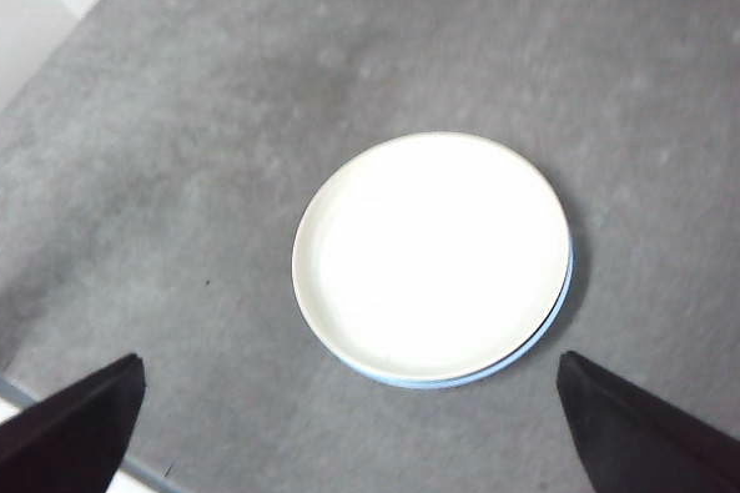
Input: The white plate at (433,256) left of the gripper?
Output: no
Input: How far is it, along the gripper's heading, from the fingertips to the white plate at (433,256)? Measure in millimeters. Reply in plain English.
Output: Approximately 298 millimeters.
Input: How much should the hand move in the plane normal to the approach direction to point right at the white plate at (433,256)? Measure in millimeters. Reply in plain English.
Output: It's 65 millimeters to the right and 102 millimeters down in the gripper's frame.
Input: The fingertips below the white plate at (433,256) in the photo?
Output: Yes.
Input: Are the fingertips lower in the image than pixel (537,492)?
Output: No.
